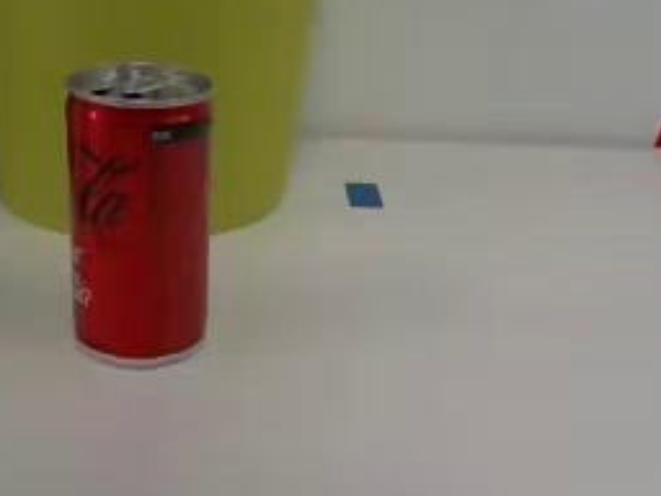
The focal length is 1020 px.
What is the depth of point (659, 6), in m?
0.640
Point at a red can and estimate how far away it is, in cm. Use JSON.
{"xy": [138, 158], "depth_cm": 34.5}
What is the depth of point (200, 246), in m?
0.381
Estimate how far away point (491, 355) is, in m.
0.422
